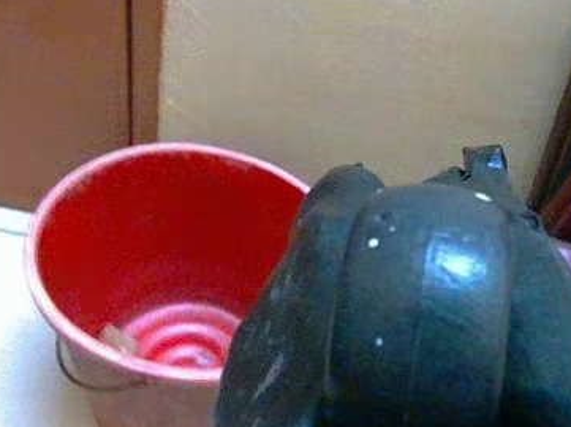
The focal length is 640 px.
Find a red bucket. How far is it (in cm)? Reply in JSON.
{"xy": [166, 310], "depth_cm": 76.4}
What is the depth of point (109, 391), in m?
0.609
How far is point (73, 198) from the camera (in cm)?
62.4
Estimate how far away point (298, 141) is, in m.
0.772
